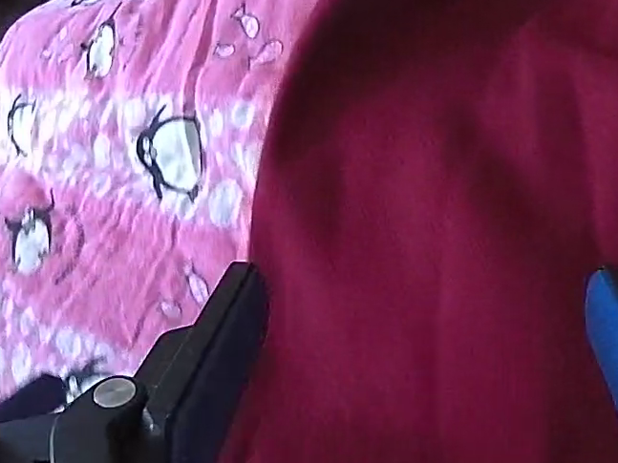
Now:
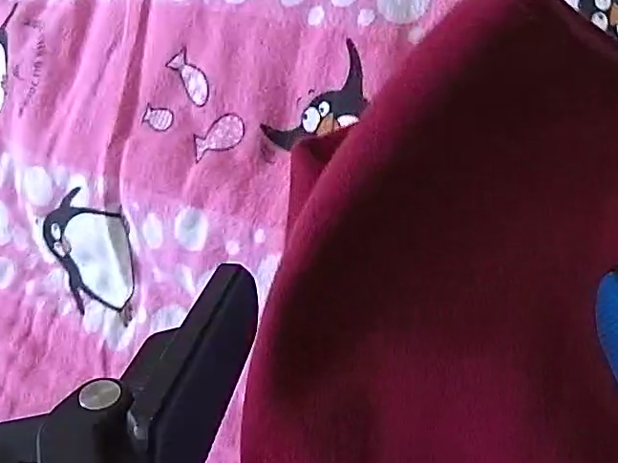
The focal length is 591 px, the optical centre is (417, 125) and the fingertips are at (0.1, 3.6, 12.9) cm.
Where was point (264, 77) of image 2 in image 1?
[295, 13]
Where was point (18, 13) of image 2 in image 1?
[123, 7]
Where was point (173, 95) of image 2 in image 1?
[235, 35]
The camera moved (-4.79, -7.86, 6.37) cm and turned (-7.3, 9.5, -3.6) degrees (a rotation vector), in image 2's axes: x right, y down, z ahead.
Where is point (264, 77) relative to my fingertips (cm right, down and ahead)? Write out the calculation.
Same point in image 1: (295, 13)
Lens distortion: small
Without the rotation = (295, 13) rotated by (7.3, -9.5, 3.6) degrees = (192, -87)
Disparity in y = -87 − 77 = -164 px
Pixels from centre = -87 − 125 = -212 px
Depth = (focal length × move down − pixels from centre × move ahead) ÷ disparity = (591 × (-7.86) − (-212) × 6.37) ÷ (-164) = (-4645.26 − (-1350.44)) ÷ (-164) = -3294.82 ÷ (-164) = 20.1 cm
Right of the camera ≈ -5.4 cm
Down from the camera ≈ -1.7 cm
Offset = (right, down, depth) − fingertips = (-5.4, -1.7, 20.1) − (0.1, 3.6, 12.9) = (-5.5, -5.3, 7.2) cm
Would the fingertips close on that exact spot? no
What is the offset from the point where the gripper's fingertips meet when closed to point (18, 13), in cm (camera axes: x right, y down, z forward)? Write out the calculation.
Same point in image 1: (123, 7)
Lens distortion: significant, but it mostly cancels in the depth
Without the rotation = (123, 7) rotated by (7.3, -9.5, 3.6) degrees = (-15, -116)
Disparity in y = -116 − 13 = -129 px
Pixels from centre = -116 − 125 = -241 px
Depth = (focal length × move down − pixels from centre × move ahead) ÷ disparity = (591 × (-7.86) − (-241) × 6.37) ÷ (-129) = (-4645.26 − (-1535.17)) ÷ (-129) = -3110.09 ÷ (-129) = 24.1 cm
Right of the camera ≈ -19.8 cm
Down from the camera ≈ -5.5 cm
Offset = (right, down, depth) − fingertips = (-19.8, -5.5, 24.1) − (0.1, 3.6, 12.9) = (-19.9, -9.1, 11.2) cm
Would the fingertips close on that exact spot? no
